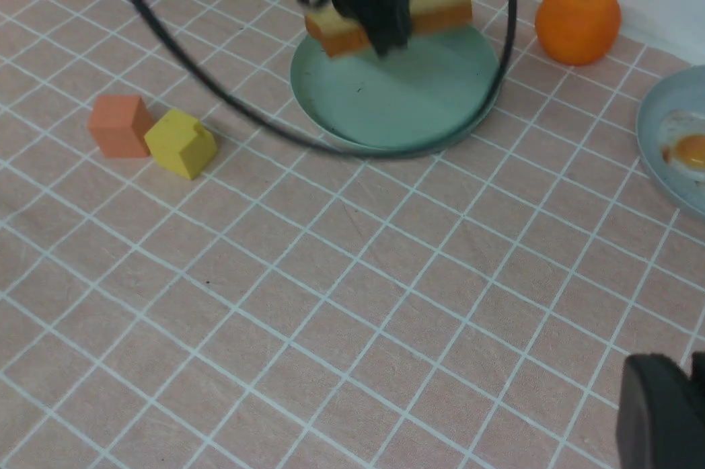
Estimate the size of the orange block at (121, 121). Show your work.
True span ≈ 5.1 cm
Opposite edges: (121, 95), (121, 158)
Span in the image = 158 − 95 = 63 px
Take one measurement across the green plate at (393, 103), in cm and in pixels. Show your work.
True span ≈ 17.7 cm
Opposite edges: (296, 97), (490, 84)
Span in the image = √((490 − 296)² + (97 − 84)²) = 194 px
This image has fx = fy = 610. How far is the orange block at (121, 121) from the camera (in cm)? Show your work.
Distance from the camera = focal length × true span / span in the image = 610 × 5.1 / 63 = 49.4 cm
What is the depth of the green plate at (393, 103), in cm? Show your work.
Distance from the camera = focal length × true span / span in the image = 610 × 17.7 / 194 = 55.7 cm
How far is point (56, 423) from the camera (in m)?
0.395
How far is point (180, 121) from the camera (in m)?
0.487
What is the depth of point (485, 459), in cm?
39.2
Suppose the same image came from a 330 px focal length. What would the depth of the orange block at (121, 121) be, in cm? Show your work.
Distance from the camera = focal length × true span / span in the image = 330 × 5.1 / 63 = 26.7 cm
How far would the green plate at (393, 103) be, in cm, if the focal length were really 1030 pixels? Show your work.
Distance from the camera = focal length × true span / span in the image = 1030 × 17.7 / 194 = 94.0 cm
